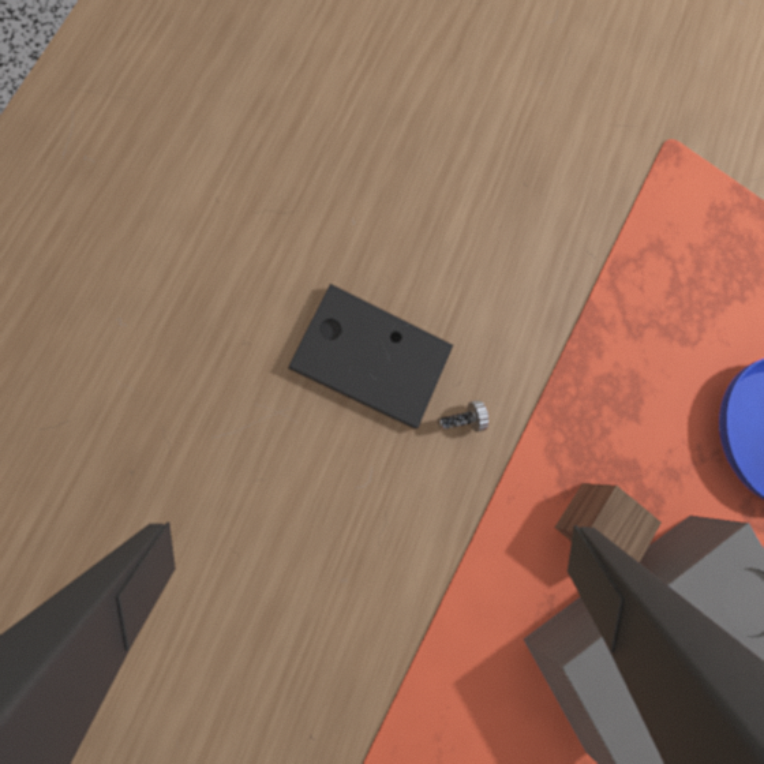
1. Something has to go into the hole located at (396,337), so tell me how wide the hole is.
around 0.008 m
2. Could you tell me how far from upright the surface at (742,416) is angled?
around 90°
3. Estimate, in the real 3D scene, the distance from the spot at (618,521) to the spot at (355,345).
around 0.181 m
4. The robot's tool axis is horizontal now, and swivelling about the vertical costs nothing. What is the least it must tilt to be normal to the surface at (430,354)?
around 90°
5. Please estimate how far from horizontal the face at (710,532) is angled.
around 90°
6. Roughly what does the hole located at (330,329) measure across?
around 0.013 m
